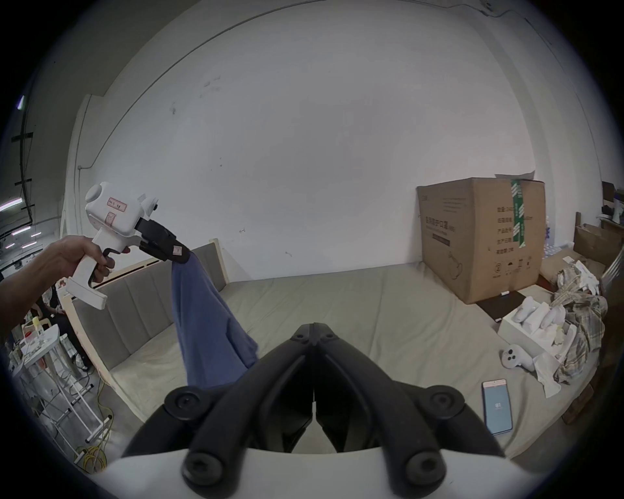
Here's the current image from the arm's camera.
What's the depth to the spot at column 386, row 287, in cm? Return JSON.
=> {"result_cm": 87.5}
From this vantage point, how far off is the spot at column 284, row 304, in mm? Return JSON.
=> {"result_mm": 904}
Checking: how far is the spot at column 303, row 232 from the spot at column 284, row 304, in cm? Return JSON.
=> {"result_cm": 52.5}
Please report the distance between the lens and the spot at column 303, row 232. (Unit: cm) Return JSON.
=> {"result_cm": 124.0}
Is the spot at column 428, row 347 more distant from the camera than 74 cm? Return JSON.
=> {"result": false}
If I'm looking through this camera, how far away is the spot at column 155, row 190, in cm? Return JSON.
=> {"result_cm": 141.6}
